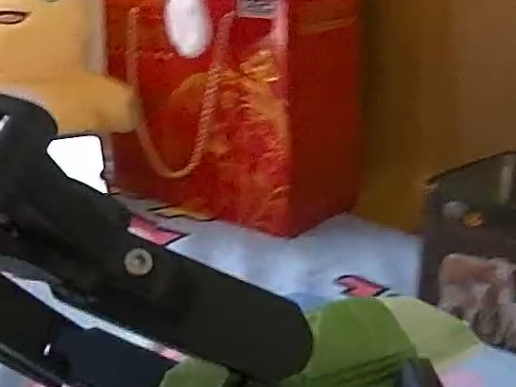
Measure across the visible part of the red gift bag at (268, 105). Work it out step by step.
Real size ≈ 17.8 cm
Endpoints: (140, 108), (359, 103)
Size in the image = sqrt((359 - 140)^2 + (108 - 103)^2) = 219 px
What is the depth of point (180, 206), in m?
0.57
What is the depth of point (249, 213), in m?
0.53
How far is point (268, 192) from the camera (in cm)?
51.8
